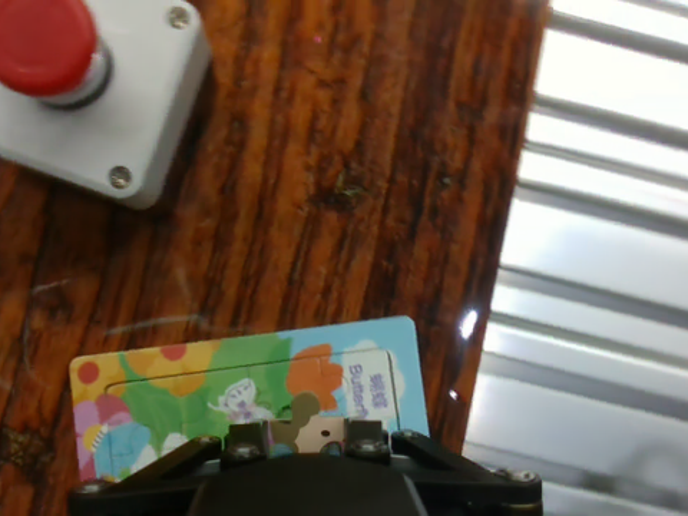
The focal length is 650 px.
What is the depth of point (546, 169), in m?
0.30
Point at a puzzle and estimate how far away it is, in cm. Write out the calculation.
Pixel: (164, 394)
Edge pixels: (75, 421), (419, 376)
Size in pixels = sqrt((419 - 75)^2 + (421 - 376)^2) = 347 px
Real size: about 14.7 cm
Distance = focal length * real size / size in pixels = 650 * 14.7 / 347 = 27.5 cm
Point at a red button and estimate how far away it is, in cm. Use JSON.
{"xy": [40, 40], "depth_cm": 18.8}
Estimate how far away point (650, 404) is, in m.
0.29
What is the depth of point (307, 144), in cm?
29.0
